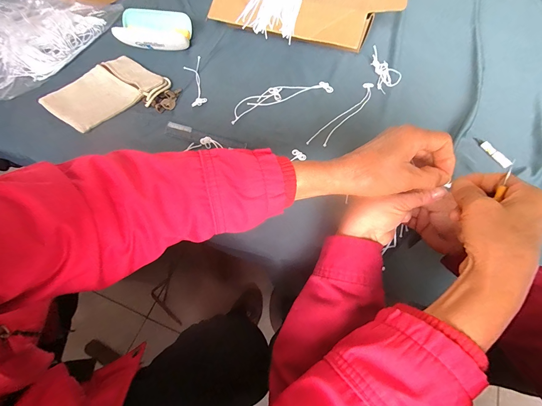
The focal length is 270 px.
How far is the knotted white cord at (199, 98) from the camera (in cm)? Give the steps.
Opposite edges: (197, 56), (204, 103)
Actual size ≈ 10.0 cm
Size in pixels = √((204 − 197)² + (103 − 56)²) = 48 px
Distance from the camera = focal length × actual size ÷ size in pixels = 270 × 10.0 ÷ 48 = 56.2 cm
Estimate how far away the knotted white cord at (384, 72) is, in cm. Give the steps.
Opposite edges: (372, 46), (401, 79)
Actual size ≈ 9.4 cm
Size in pixels = √((401 − 372)² + (79 − 46)²) = 44 px
Distance from the camera = focal length × actual size ÷ size in pixels = 270 × 9.4 ÷ 44 = 57.7 cm
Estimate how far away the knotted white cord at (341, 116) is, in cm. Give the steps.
Opposite edges: (369, 83), (307, 145)
Actual size ≈ 17.3 cm
Size in pixels = √((369 − 307)² + (145 − 83)²) = 88 px
Distance from the camera = focal length × actual size ÷ size in pixels = 270 × 17.3 ÷ 88 = 53.1 cm
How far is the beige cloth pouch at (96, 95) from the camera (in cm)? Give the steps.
Opposite edges: (38, 102), (170, 82)
Actual size ≈ 26.7 cm
Size in pixels = √((170 − 38)² + (102 − 82)²) = 134 px
Distance from the camera = focal length × actual size ÷ size in pixels = 270 × 26.7 ÷ 134 = 53.8 cm
